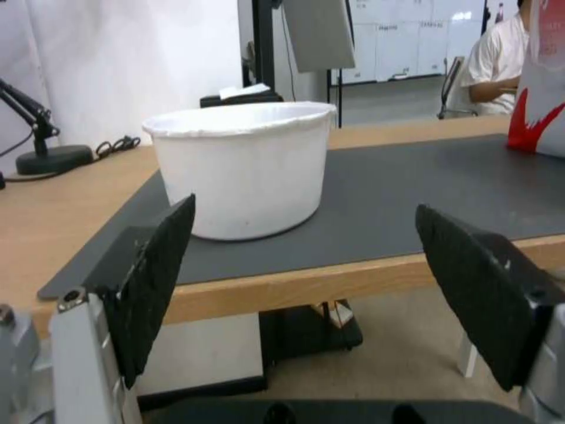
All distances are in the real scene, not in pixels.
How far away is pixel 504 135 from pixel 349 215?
0.546 m

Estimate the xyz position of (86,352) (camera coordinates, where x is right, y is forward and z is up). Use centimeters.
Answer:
(-4.5, 6.4, -2.4)

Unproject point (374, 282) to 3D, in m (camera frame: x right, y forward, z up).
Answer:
(0.088, 0.271, -0.051)

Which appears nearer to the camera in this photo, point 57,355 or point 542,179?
point 57,355

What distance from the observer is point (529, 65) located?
472 mm

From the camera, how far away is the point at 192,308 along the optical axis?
258 mm

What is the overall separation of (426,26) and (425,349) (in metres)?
2.596

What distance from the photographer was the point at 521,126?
1.707 feet

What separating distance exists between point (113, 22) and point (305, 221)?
749 millimetres

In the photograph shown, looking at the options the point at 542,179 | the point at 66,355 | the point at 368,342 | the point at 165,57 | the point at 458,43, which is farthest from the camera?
the point at 458,43

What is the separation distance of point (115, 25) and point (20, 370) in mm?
895

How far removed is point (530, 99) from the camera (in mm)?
485

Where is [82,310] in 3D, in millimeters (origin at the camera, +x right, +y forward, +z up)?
(-51, 72, -19)

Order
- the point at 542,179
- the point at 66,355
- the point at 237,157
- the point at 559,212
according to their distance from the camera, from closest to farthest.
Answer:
the point at 66,355 → the point at 237,157 → the point at 559,212 → the point at 542,179

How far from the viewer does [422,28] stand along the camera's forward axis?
2.865m

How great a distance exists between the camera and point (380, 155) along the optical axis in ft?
1.918

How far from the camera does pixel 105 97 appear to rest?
803 mm

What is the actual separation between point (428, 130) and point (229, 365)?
2.941 feet

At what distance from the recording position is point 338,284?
0.880ft

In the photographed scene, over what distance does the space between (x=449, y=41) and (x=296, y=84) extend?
161.7cm

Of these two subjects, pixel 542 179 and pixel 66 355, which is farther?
pixel 542 179

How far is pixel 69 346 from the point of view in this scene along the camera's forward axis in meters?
0.065

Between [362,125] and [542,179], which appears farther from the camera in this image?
[362,125]
